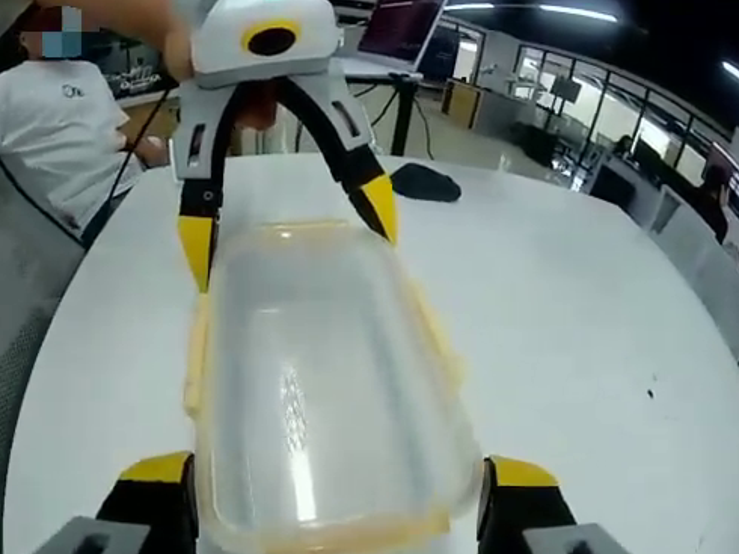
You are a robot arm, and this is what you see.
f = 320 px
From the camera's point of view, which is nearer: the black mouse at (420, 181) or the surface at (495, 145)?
The black mouse at (420, 181).
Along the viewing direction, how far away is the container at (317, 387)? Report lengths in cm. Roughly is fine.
17cm.
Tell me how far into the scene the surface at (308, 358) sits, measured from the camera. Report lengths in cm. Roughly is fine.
19cm.
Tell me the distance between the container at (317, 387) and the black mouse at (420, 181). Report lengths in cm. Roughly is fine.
33cm.
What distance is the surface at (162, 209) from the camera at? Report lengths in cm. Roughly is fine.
33cm.
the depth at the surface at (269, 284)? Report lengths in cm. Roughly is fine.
21cm.
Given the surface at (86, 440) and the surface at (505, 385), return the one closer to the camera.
The surface at (86, 440).
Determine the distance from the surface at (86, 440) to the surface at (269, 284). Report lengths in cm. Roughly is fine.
17cm.
